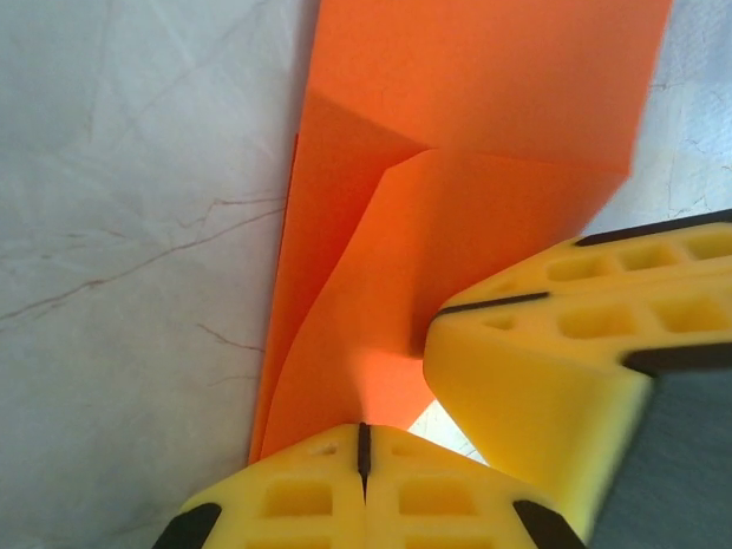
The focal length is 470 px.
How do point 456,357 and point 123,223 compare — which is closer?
point 123,223

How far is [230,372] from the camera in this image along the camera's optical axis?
68 mm

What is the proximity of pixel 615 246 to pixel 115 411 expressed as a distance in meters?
0.093

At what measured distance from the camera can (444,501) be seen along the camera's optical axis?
72 millimetres

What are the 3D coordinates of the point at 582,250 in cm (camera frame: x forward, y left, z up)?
(9.7, -4.5, 0.5)

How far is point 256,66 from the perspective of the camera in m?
0.056

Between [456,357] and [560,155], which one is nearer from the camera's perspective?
[456,357]

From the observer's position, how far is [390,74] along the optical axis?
68 millimetres

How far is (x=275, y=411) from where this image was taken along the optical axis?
0.249 ft

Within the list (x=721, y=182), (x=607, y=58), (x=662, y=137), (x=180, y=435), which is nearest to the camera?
(x=180, y=435)

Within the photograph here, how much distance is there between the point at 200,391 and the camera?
0.217 ft

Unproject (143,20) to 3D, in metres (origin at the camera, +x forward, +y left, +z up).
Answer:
(0.047, 0.023, 0.026)

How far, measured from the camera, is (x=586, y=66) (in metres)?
0.101

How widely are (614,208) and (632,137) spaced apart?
0.81 inches

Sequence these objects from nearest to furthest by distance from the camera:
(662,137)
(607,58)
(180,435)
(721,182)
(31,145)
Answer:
(31,145)
(180,435)
(607,58)
(662,137)
(721,182)

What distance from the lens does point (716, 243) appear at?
85 mm

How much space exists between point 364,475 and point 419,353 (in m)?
0.029

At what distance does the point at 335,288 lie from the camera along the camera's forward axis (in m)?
0.074

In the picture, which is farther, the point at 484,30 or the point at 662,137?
the point at 662,137

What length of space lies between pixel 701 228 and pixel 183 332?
9.6cm

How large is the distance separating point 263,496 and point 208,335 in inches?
0.97

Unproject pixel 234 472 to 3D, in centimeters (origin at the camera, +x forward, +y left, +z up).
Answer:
(7.5, 2.2, -3.3)
